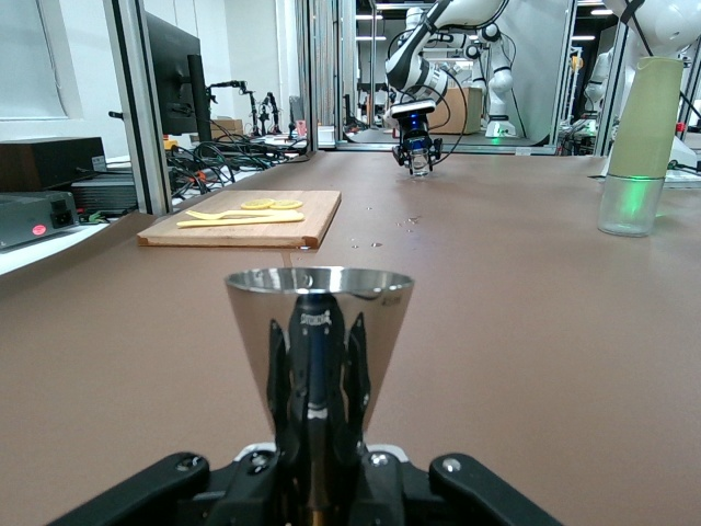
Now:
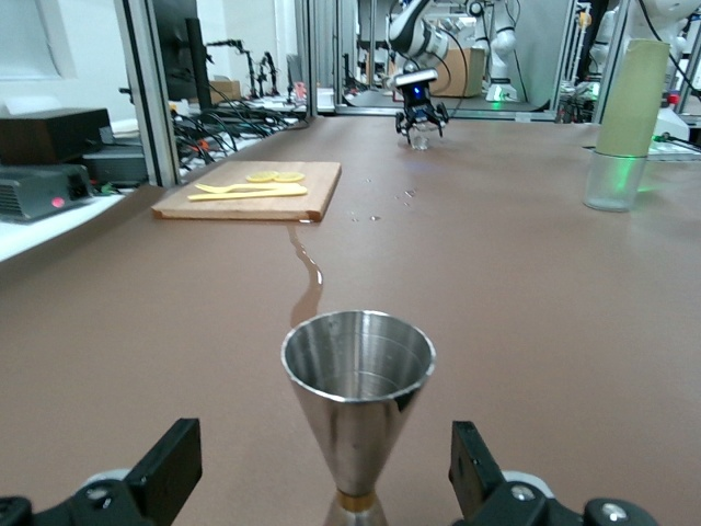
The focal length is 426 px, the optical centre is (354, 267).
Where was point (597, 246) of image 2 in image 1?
[620, 271]
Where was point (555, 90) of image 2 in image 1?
[554, 126]
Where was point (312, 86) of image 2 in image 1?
[313, 120]
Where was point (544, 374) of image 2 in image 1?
[583, 417]
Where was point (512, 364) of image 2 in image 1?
[542, 405]
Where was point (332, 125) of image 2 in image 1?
[332, 159]
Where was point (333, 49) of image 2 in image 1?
[334, 89]
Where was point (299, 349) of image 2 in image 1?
moved
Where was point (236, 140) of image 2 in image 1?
[234, 172]
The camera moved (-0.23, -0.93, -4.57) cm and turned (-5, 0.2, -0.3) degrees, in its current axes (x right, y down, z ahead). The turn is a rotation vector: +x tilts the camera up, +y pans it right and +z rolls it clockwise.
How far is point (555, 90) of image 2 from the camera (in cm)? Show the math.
Same point in image 1: (554, 126)
Lens distortion: small
Without the rotation = (554, 126) rotated by (5, -0.2, 0.3) degrees = (560, 85)
Shift in x = 560 - 555 = 5 px, too small to triangulate
Depth ≈ 221.2 cm
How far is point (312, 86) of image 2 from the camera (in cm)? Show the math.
Same point in image 1: (313, 120)
Lens distortion: small
Without the rotation = (313, 120) rotated by (5, -0.2, 0.3) degrees = (311, 77)
Shift in y = 77 - 86 = -9 px, too small to triangulate
Depth ≈ 171.7 cm
